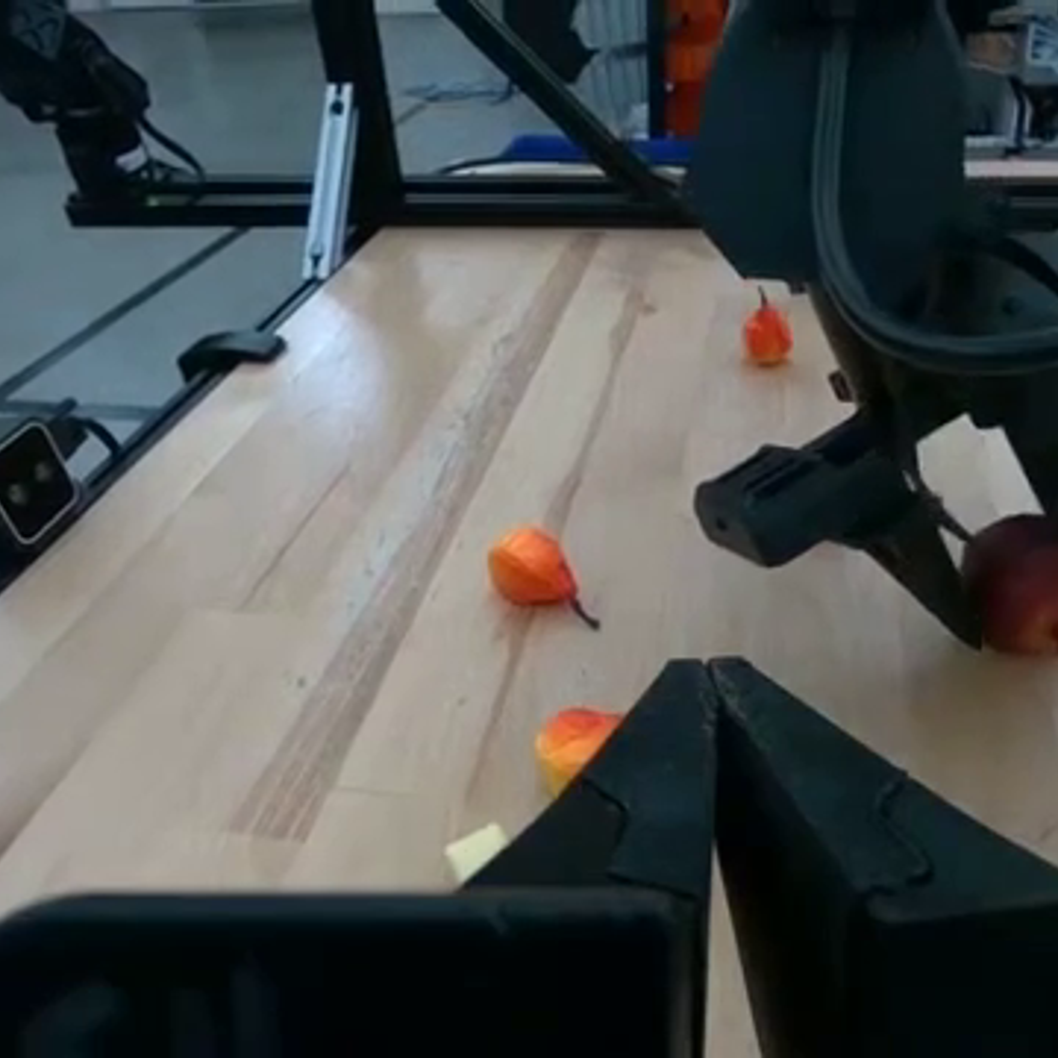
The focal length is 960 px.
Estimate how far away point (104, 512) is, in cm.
45.0
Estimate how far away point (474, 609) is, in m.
0.381
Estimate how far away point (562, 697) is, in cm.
34.0
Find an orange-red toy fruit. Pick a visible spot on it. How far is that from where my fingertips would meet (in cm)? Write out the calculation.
Where the fingertips would meet: pixel (703, 693), depth ≈ 10.9 cm
Orange-red toy fruit: pixel (1033, 574), depth ≈ 33.1 cm
Forward = object depth - fingertip depth = 33.1 - 10.9 = 22.2 cm
Right of the fingertips ≈ 13.7 cm
Down from the fingertips ≈ -0.4 cm
Distance = sqrt(forward^2 + right^2 + down^2) = sqrt(22.2^2 + 13.7^2 + (-0.4)^2) = 26.1 cm
